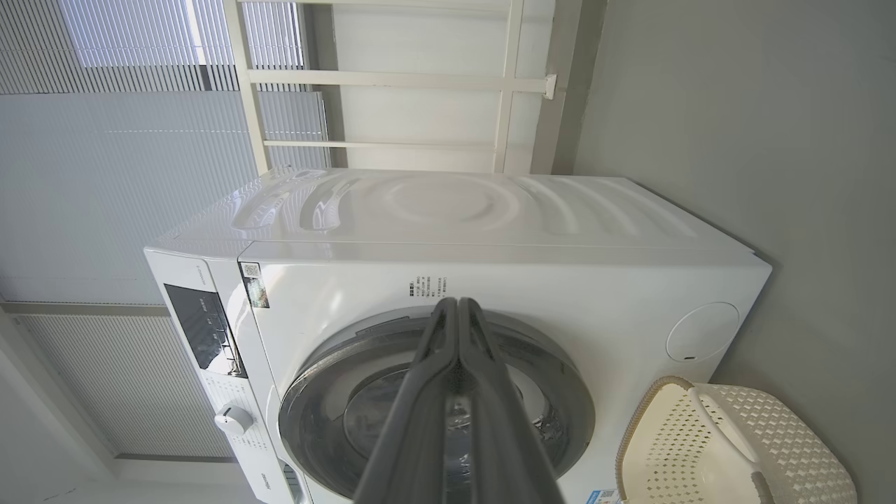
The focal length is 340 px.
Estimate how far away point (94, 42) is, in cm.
102.7
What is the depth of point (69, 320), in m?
1.556
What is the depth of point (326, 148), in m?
1.132
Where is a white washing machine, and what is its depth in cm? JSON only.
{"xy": [306, 271], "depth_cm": 39.5}
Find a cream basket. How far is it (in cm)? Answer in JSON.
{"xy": [708, 457], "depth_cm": 52.5}
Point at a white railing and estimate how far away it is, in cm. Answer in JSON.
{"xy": [250, 75], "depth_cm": 89.2}
